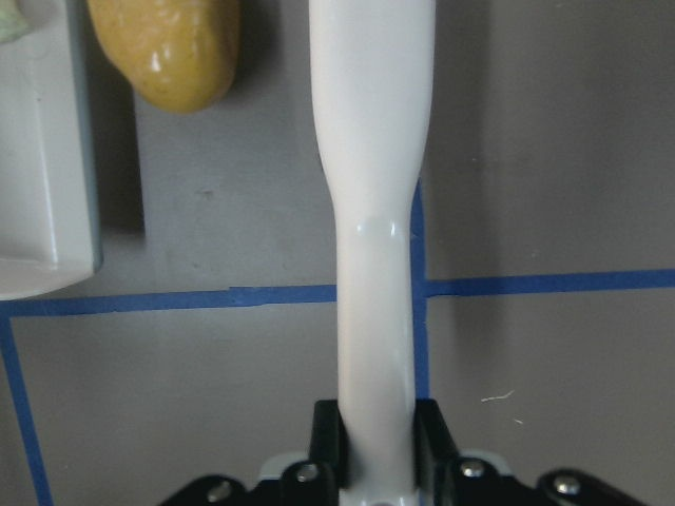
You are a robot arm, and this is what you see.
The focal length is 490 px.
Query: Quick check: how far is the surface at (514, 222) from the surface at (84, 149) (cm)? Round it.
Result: around 23 cm
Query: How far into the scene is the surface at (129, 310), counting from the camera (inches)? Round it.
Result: around 11 in
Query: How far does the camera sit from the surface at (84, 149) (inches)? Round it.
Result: around 10 in
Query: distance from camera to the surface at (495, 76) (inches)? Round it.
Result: around 9 in
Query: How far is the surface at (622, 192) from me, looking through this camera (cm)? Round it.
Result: around 25 cm
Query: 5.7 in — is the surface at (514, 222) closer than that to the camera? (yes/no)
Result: no
